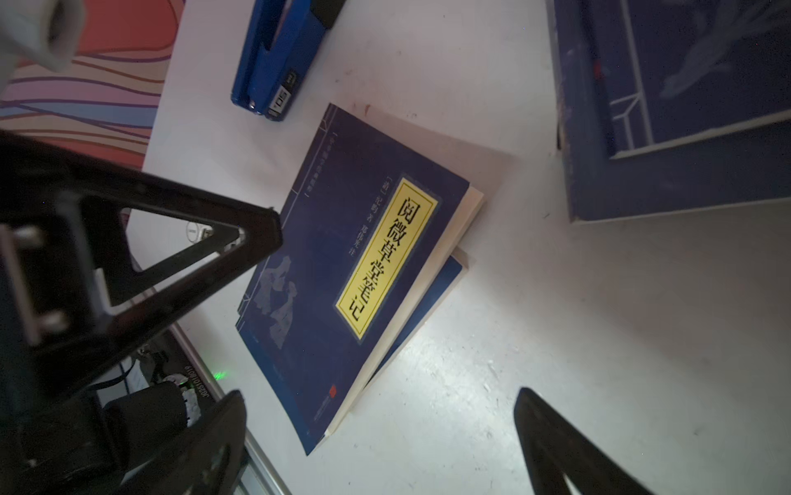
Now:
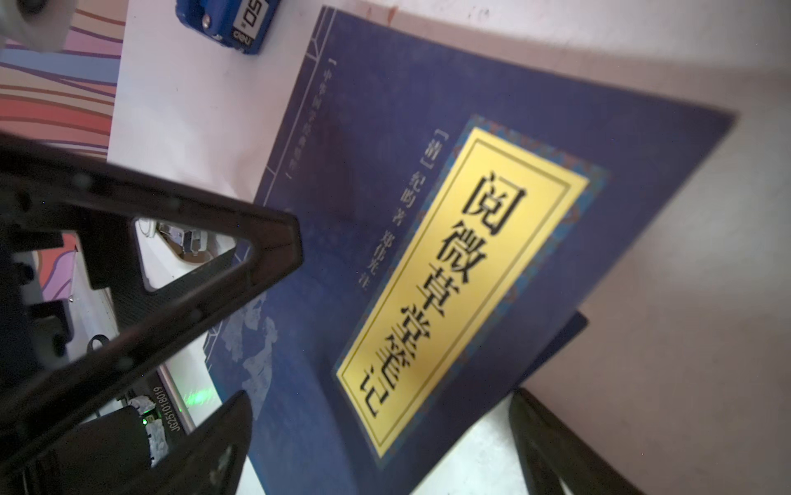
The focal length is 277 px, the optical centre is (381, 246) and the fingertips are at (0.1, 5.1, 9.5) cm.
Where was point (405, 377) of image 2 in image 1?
[373, 295]
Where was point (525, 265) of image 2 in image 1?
[419, 235]
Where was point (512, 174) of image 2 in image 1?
[415, 198]
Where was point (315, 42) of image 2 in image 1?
[325, 122]
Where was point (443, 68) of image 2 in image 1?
[391, 147]
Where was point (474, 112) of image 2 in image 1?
[402, 170]
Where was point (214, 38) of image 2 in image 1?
[255, 113]
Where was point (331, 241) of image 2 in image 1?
[332, 232]
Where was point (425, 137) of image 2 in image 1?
[382, 179]
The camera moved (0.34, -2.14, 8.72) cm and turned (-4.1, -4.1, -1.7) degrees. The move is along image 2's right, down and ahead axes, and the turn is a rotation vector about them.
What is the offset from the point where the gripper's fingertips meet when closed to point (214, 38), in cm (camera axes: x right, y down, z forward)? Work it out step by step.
Match in image 1: (255, 113)
Lens distortion: small
Without the rotation = (255, 113) rotated by (4.1, 4.1, 1.7) degrees = (278, 89)
Shift in x = 278 − 214 = 64 px
Pixels from centre = 278 − 381 = -103 px
Depth = (focal length × move right − pixels from centre × move ahead) / shift = (277 × 0.34 − (-103) × 8.72) / 64 = (94.18 − (-898.16)) / 64 = 992.34 / 64 = 15.5 cm
Right of the camera ≈ -9.4 cm
Down from the camera ≈ -10.9 cm
Offset = (right, down, depth) − fingertips = (-9.4, -10.9, 15.5) − (0.1, 5.1, 9.5) = (-9.5, -16.0, 6.0) cm
Is that point where the fingertips would close? no
